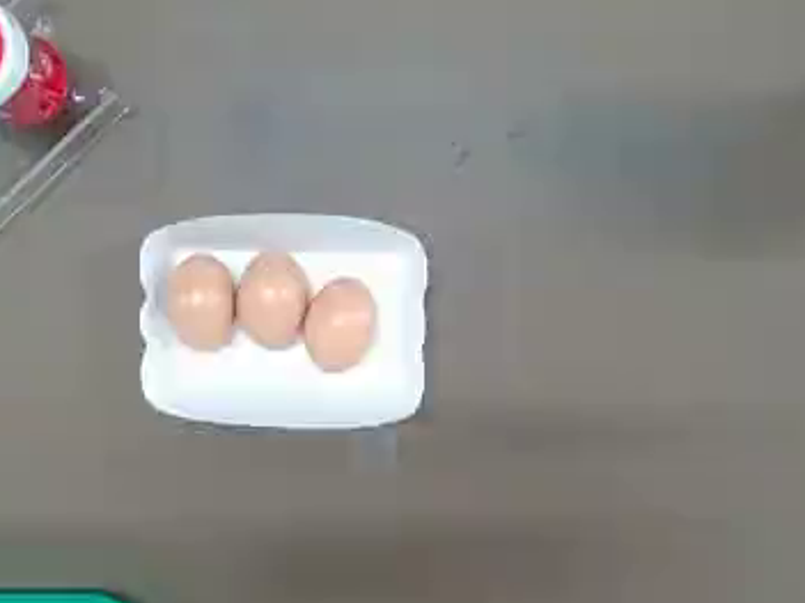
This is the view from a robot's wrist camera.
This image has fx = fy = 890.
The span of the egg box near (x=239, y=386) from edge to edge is 17.3cm.
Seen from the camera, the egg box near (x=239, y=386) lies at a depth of 55.0cm.
